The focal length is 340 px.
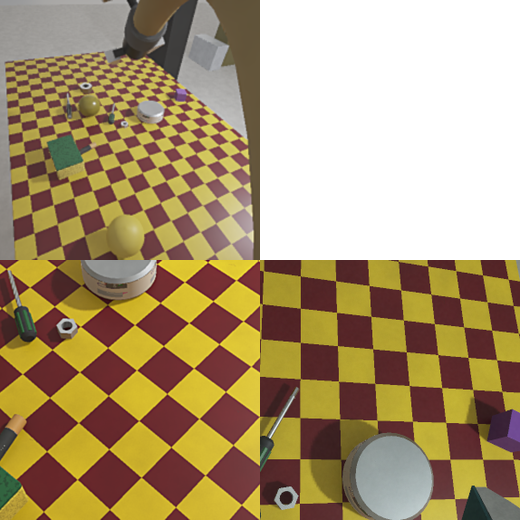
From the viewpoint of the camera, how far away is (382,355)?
39.5 centimetres

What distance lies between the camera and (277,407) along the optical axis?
12.93 inches

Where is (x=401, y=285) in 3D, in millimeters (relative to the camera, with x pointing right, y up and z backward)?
(13, 130, -437)

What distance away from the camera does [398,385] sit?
0.39 meters

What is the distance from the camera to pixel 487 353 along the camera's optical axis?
45.6 centimetres

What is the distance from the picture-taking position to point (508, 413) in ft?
1.32

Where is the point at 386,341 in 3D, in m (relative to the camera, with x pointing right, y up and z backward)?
(-0.005, 0.056, -0.403)

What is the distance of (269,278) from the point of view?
0.37 metres

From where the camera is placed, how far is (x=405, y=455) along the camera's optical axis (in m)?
0.33

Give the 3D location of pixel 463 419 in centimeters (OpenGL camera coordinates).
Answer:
(8.4, -3.4, -41.1)

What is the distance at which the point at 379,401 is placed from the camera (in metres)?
0.38

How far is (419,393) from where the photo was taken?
398 millimetres
